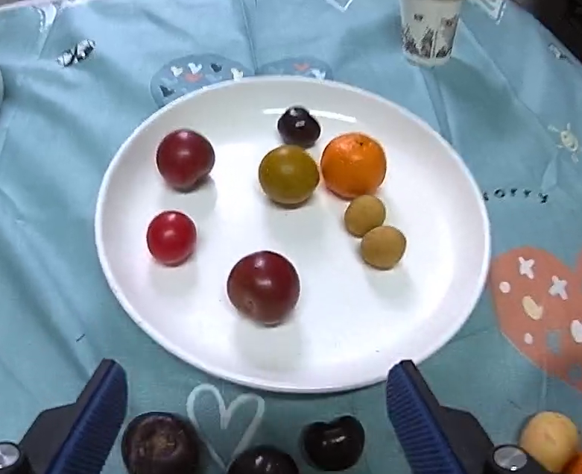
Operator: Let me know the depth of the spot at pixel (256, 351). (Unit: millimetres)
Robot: 250
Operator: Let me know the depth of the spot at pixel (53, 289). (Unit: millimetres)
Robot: 258
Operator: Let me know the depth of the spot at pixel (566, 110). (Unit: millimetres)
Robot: 418
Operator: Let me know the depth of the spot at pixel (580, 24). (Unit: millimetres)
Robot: 964
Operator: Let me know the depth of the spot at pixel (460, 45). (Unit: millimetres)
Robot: 476
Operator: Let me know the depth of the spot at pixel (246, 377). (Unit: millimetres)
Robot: 213
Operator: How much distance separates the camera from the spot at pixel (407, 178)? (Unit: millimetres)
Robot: 337
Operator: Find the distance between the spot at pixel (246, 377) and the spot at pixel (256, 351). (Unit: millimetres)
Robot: 37
